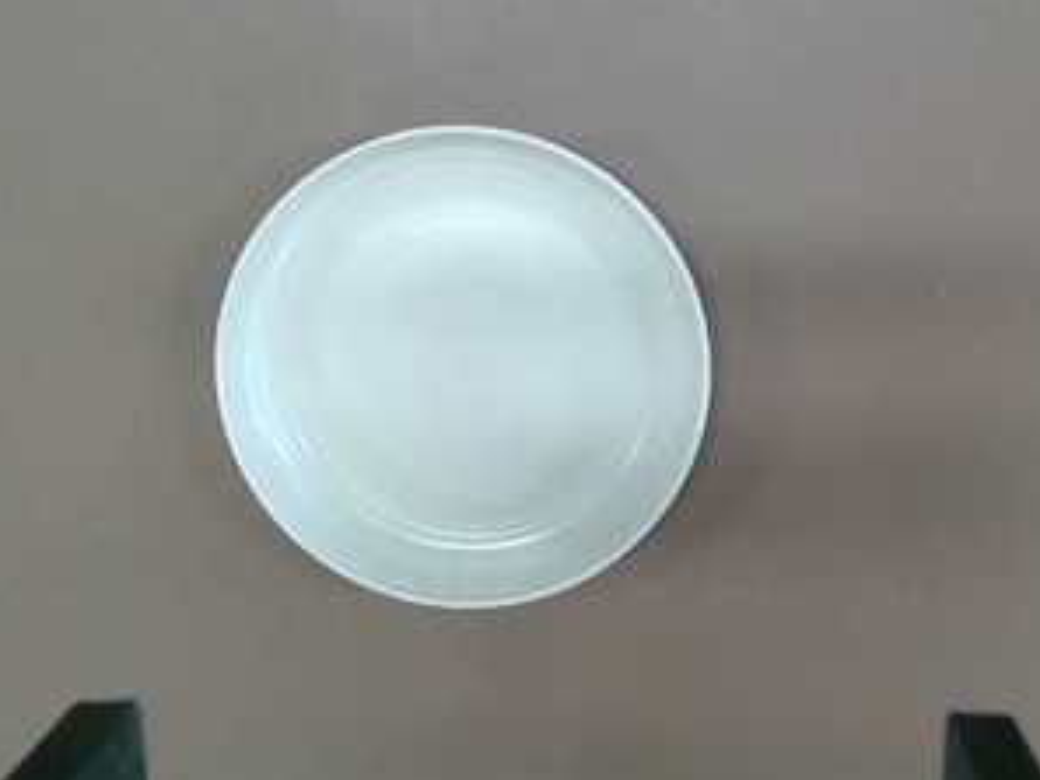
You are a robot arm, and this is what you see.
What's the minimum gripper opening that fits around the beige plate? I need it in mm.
200 mm

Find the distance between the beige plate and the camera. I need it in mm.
562 mm

